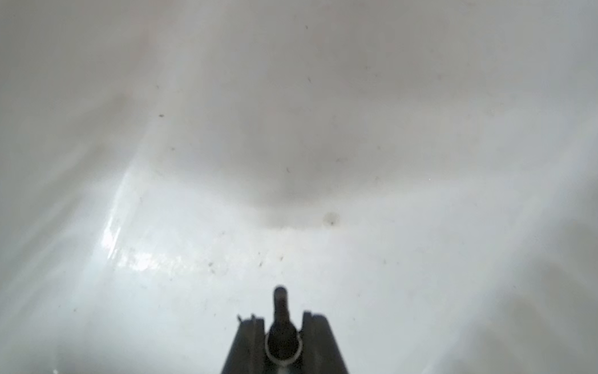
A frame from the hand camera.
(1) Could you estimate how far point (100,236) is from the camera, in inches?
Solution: Depth: 5.0 in.
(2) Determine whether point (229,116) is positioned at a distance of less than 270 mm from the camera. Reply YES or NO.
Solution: YES
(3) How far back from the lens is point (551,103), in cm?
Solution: It's about 12.3 cm away.
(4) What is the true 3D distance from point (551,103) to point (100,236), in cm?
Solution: Around 15.0 cm.
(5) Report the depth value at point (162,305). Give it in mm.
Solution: I'd estimate 141 mm.
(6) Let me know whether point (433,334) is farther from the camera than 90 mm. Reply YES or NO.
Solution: YES
